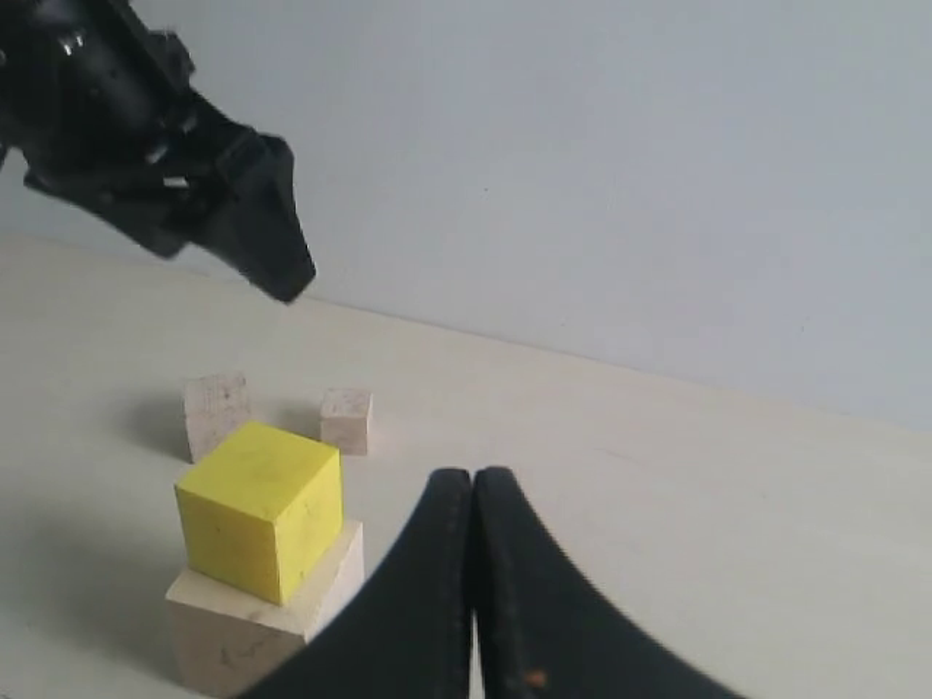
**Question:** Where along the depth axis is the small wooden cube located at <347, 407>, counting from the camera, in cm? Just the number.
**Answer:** 59.4

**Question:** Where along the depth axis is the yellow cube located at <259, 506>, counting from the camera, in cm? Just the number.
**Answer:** 35.6

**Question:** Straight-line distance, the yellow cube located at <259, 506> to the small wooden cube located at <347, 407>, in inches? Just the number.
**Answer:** 9.4

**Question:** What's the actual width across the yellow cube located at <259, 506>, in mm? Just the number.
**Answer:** 91

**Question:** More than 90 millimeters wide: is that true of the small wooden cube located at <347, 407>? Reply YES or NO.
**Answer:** NO.

